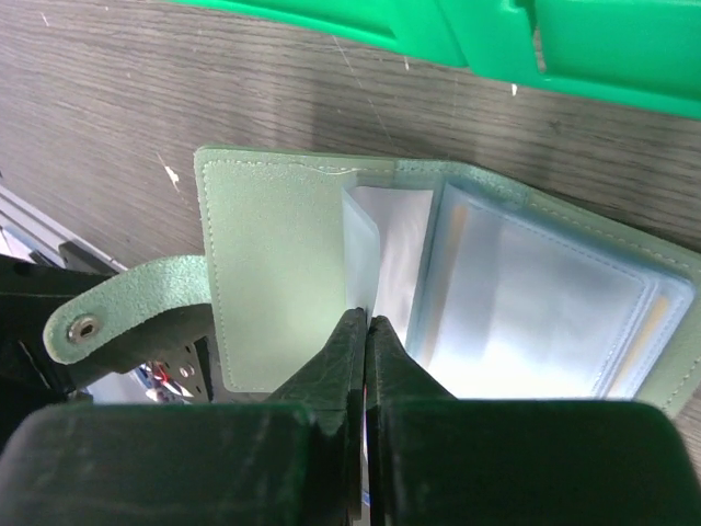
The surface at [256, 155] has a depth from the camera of 141 mm.
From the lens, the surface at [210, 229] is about 154 mm away.
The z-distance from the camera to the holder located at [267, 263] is 158 mm.
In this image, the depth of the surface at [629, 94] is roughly 78 mm.
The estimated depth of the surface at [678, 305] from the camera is 116 mm.
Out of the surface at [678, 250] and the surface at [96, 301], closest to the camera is the surface at [678, 250].
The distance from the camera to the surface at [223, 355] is 181 mm.
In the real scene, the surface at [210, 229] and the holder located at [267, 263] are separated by 21 mm, point to point.
